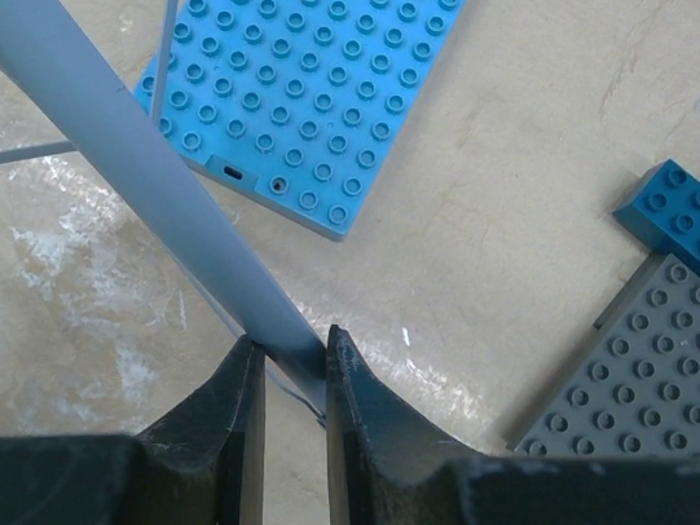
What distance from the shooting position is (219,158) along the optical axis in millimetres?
271

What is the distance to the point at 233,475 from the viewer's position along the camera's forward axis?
0.237 feet

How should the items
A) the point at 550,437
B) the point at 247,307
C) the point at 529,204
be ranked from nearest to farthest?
1. the point at 247,307
2. the point at 550,437
3. the point at 529,204

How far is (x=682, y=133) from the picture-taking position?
321 mm

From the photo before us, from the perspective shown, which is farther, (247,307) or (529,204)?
(529,204)

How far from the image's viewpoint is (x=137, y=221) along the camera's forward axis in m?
0.280

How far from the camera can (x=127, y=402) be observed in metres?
0.267

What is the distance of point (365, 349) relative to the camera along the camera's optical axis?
0.285 meters

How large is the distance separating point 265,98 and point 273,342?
7.13 inches

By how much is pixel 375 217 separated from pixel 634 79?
16.5 centimetres

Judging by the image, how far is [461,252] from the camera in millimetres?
297

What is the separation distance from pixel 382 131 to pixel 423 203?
4.4cm

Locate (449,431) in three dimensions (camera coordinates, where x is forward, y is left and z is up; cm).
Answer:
(28.4, -4.9, -8.4)

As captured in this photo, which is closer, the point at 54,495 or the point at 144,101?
the point at 54,495

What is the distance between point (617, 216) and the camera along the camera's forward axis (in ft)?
0.995

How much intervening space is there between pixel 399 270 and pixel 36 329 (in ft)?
0.608

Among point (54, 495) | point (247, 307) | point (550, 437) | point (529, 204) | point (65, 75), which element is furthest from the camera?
point (529, 204)

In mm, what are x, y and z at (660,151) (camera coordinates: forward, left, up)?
(318, -167, 60)

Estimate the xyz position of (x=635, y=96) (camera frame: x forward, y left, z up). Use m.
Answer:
(0.322, -0.155, 0.091)

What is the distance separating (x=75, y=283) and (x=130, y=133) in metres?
0.215

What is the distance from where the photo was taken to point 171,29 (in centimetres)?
27.7

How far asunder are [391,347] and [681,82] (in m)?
0.218

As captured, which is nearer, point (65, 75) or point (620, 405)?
point (65, 75)
